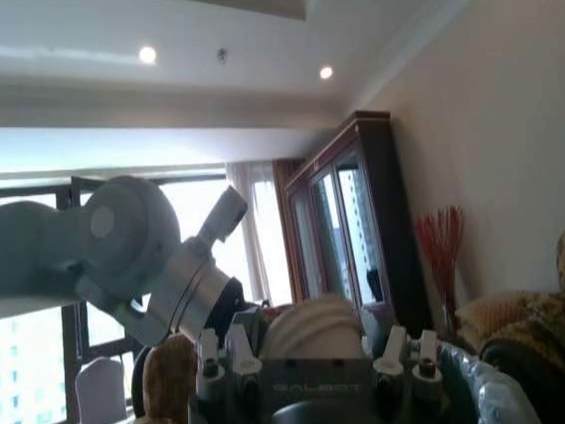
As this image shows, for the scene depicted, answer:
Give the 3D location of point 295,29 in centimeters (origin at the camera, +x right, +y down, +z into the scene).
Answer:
(10.7, -108.8, 258.0)

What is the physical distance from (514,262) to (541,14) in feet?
3.888

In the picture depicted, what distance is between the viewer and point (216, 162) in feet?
13.511

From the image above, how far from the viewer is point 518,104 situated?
208.3 centimetres

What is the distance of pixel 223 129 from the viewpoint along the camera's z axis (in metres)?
3.198

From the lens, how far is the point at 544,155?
1.970m

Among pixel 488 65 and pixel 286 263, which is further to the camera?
pixel 286 263

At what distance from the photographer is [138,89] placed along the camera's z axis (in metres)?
2.813

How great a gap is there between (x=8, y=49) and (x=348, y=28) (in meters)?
2.438

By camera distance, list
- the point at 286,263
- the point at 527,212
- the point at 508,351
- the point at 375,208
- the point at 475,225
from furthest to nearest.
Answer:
the point at 286,263, the point at 375,208, the point at 475,225, the point at 527,212, the point at 508,351

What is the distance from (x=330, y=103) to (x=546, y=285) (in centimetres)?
240.5

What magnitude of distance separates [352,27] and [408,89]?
0.669 m

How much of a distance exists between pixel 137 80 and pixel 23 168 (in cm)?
143.7

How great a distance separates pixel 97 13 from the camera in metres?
2.072

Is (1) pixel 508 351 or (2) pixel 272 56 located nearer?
(1) pixel 508 351

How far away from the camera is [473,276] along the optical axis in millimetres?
2432

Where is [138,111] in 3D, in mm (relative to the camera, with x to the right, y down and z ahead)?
(-1252, -654, 2854)

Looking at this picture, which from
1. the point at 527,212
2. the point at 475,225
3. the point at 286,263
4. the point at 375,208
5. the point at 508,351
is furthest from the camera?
the point at 286,263

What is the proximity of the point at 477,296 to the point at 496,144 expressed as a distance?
85.0cm

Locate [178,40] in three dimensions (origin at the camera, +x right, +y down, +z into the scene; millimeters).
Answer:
(-768, -952, 2418)

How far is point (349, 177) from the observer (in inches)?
121.63

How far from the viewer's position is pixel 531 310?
1436mm

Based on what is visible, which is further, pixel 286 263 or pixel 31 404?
pixel 286 263
